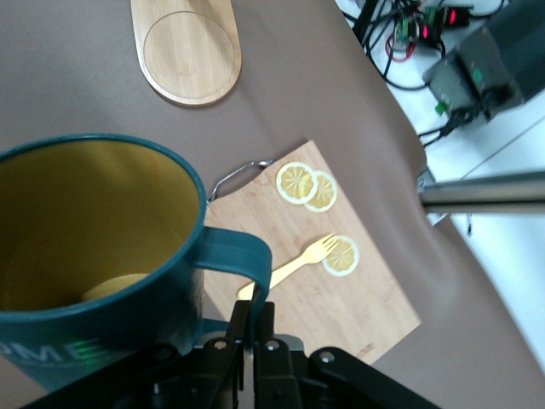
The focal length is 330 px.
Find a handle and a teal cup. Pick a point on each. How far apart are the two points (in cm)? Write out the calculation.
Handle: pixel (239, 253), depth ~ 12.1 cm
Teal cup: pixel (108, 244), depth ~ 16.8 cm
Offset across the image ~ 7.2 cm
Depth offset = 16.8 - 12.1 = 4.7 cm
Total distance = sqrt(offset across the image**2 + depth offset**2) = sqrt(7.2**2 + 4.7**2) = 8.6 cm
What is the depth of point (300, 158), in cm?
46.7
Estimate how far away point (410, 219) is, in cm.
51.3
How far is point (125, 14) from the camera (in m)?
0.436
